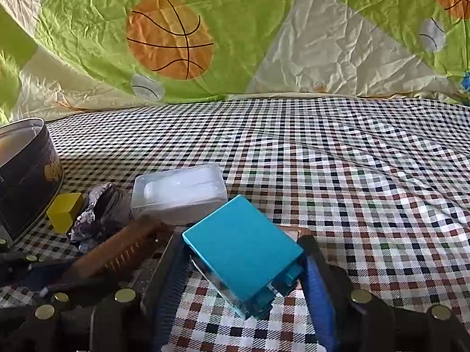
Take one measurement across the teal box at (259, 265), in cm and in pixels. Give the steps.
Real span ~ 4.4 cm
Endpoints: (211, 213), (286, 295)
Span in the image = sqrt((286 - 211)**2 + (295 - 213)**2) = 111 px
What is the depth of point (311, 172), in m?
0.277
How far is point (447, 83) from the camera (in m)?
0.421
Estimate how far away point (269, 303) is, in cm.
9.5
